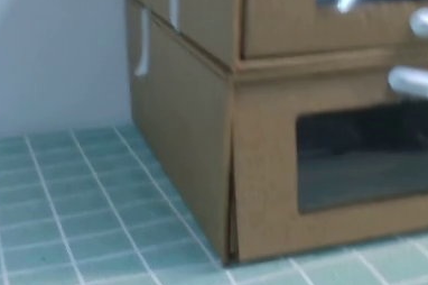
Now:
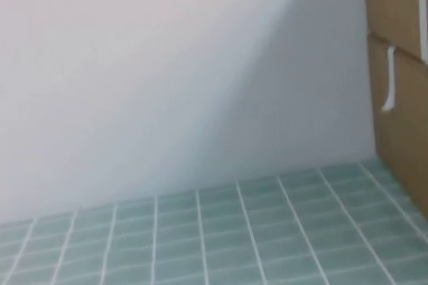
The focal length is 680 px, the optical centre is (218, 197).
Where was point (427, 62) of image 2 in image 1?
[176, 27]
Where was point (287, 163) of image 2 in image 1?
[38, 124]
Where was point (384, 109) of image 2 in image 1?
[138, 73]
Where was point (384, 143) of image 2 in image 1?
[138, 108]
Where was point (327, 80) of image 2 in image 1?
[82, 38]
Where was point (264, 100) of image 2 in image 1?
[13, 54]
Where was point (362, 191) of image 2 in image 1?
[114, 156]
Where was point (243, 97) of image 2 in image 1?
out of view
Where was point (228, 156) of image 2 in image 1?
out of view
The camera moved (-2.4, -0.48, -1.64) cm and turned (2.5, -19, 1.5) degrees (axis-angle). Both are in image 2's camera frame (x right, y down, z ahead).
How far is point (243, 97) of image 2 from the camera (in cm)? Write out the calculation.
Same point in image 1: out of view, so can't triangulate
Estimated depth ≈ 76.0 cm
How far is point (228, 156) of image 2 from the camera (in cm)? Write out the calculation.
Same point in image 1: out of view, so can't triangulate
Estimated depth ≈ 78.4 cm
